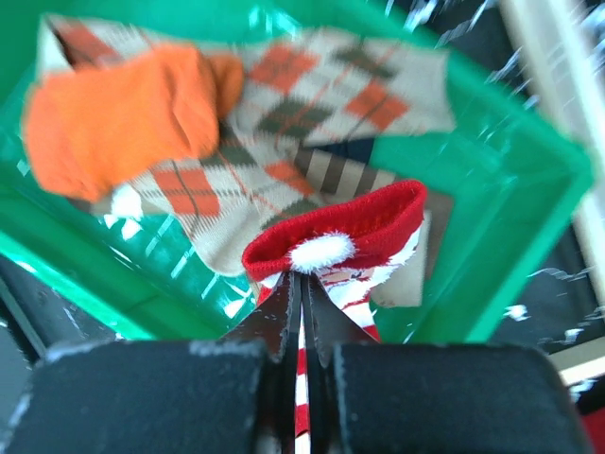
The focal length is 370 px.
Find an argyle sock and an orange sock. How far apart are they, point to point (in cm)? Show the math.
Argyle sock: pixel (312, 104), depth ≈ 25.4 cm
Orange sock: pixel (113, 123), depth ≈ 22.3 cm
Gap in the image plane ≈ 12.3 cm
Depth gap = 25.4 - 22.3 = 3.1 cm
Straight-line distance = √(gap in the image plane² + depth gap²) = √(12.3² + 3.1²) = 12.7 cm
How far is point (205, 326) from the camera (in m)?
0.264
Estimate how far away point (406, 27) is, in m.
0.216
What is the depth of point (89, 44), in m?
0.235
